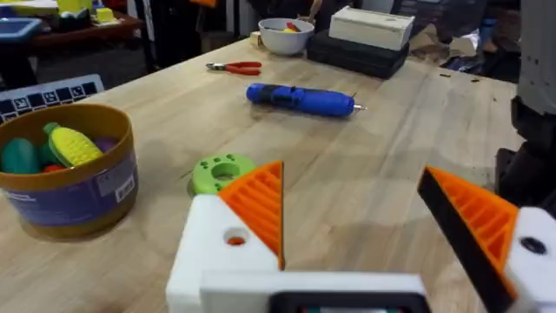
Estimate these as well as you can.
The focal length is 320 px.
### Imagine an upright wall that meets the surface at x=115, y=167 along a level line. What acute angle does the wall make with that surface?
about 4 deg

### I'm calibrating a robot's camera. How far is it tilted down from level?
about 35 deg

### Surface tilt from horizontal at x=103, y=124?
about 80 deg

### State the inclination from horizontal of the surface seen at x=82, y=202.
about 86 deg

